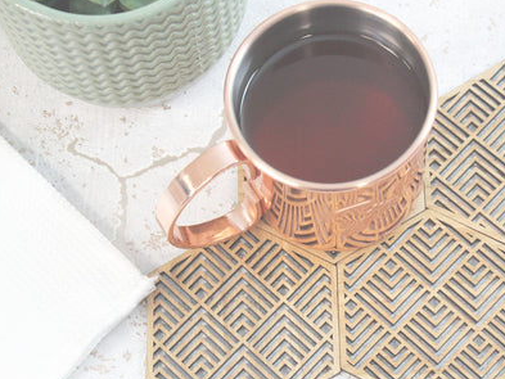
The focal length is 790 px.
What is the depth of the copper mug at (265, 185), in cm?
50.5
